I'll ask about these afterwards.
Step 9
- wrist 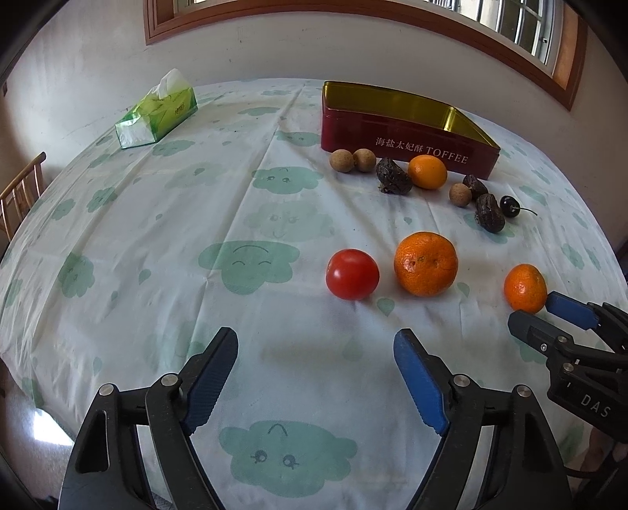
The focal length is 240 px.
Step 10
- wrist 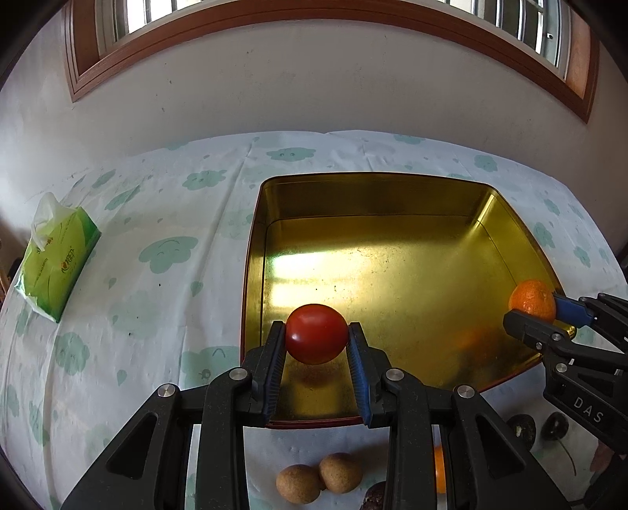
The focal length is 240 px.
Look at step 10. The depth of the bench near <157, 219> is twenty-three centimetres.
